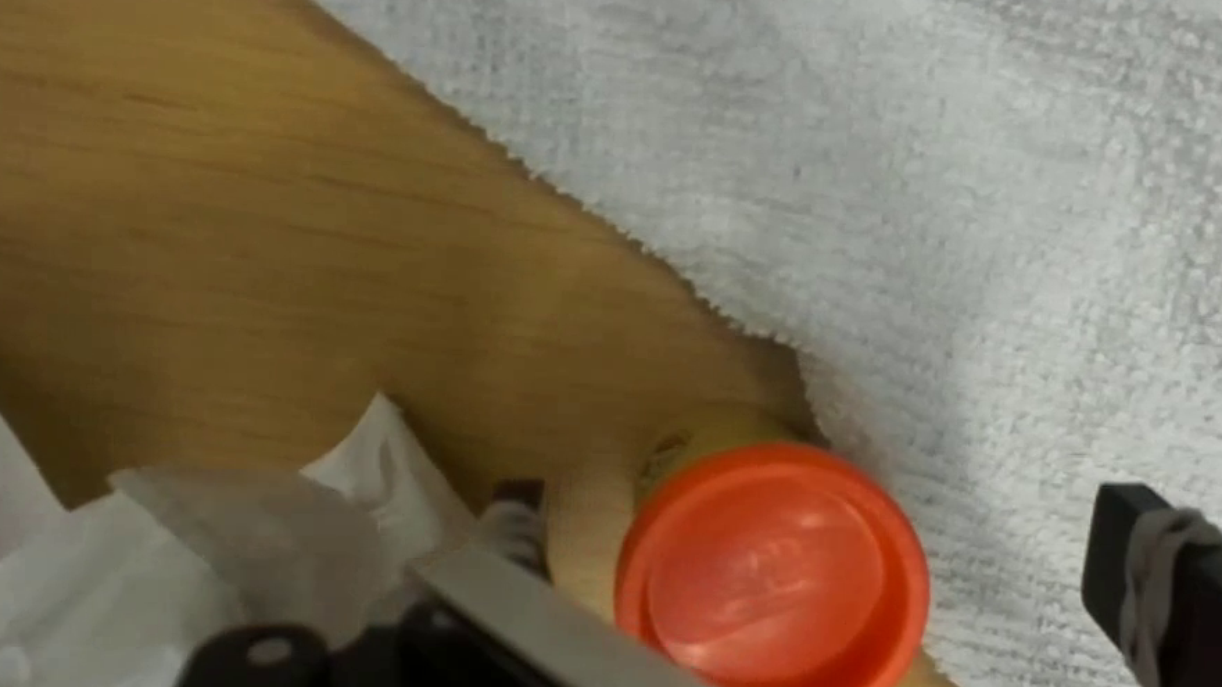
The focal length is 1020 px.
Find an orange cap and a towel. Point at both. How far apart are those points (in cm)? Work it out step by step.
Orange cap: pixel (774, 589), depth ≈ 17.5 cm
Towel: pixel (1046, 131), depth ≈ 19.4 cm
Offset across the image ≈ 9.9 cm
Depth offset = 19.4 - 17.5 = 1.9 cm
Distance = √(offset across the image² + depth offset²) = √(9.9² + 1.9²) = 10.1 cm
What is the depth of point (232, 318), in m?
0.202
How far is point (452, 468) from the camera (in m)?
0.213
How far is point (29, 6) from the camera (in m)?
0.185
